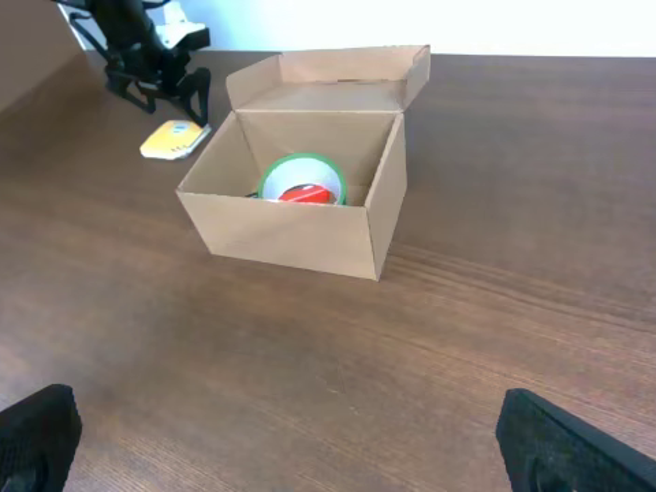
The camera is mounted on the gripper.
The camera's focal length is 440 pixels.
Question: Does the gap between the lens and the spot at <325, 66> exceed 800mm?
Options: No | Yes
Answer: No

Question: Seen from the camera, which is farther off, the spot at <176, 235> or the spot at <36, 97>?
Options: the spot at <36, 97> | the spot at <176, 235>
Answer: the spot at <36, 97>

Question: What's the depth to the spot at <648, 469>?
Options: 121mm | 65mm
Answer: 65mm

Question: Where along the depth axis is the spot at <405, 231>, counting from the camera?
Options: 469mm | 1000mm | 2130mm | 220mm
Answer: 469mm

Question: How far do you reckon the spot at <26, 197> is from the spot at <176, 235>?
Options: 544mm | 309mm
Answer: 309mm

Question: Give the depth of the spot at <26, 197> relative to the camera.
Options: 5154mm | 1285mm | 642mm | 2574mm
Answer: 642mm

